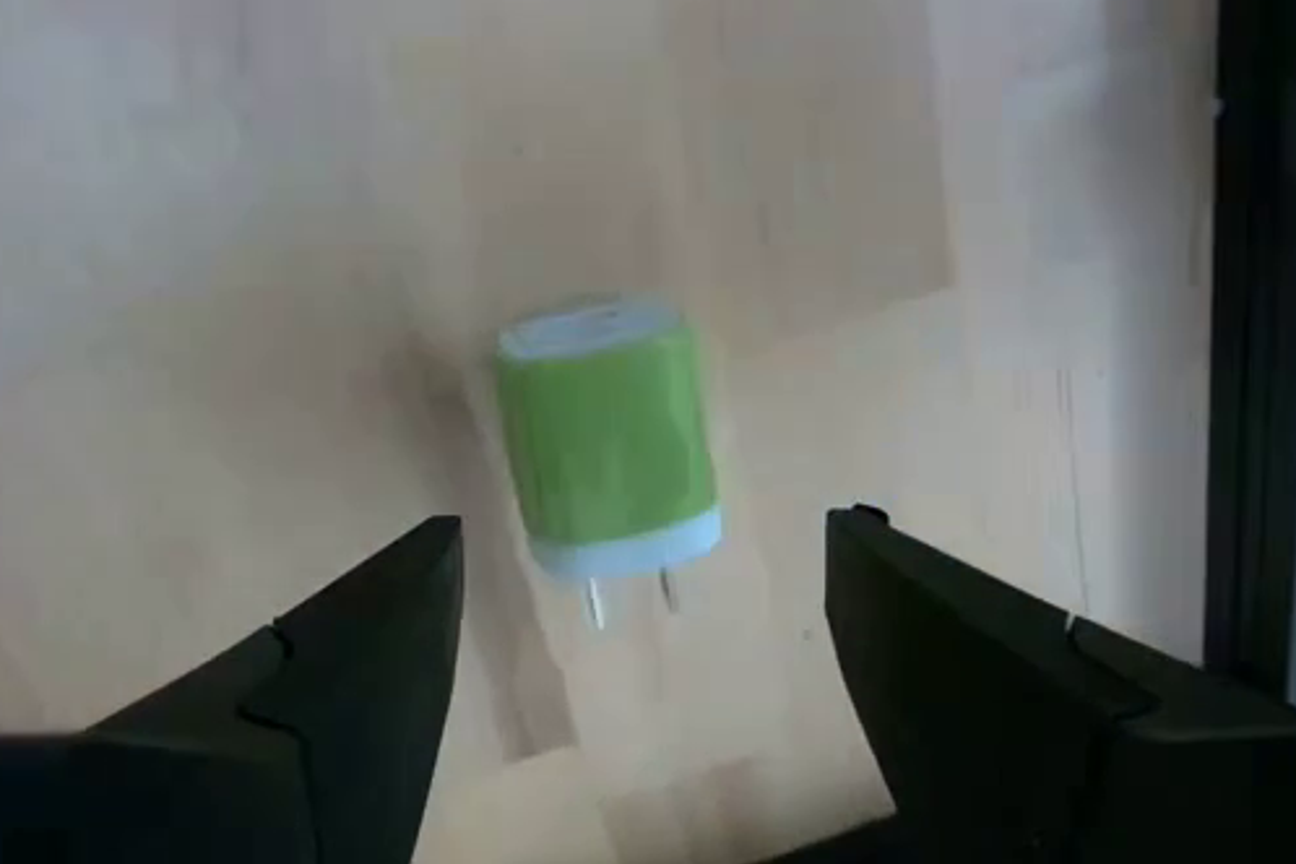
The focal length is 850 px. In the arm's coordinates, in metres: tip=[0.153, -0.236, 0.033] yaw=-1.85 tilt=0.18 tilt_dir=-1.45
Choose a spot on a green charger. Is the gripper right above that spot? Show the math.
Green charger: at (607, 441)
Where the gripper would land: (624, 496)
Error right in the picture ≈ -0.002 m
Error up in the picture ≈ 0.009 m
Picture right, in the arm's axes = (cos(yaw), sin(yaw)) = (cos(-1.85), sin(-1.85)) = (-0.276, -0.961)
Picture up, in the arm's axes = (-sin(yaw), cos(yaw)) = (0.961, -0.276)
Move = error right * picture right + error up * picture up = -0.002 * (-0.276, -0.961) + 0.009 * (0.961, -0.276) = (0.009, -0.001) m
Target = tip + move = (0.153, -0.236) + (0.009, -0.001) = (0.162, -0.237) m
Length of the move = sqrt(0.009^2 + (-0.001)^2) = 0.009 m
Lined up (within 0.02 m)? 0.009 < 0.02, so yes
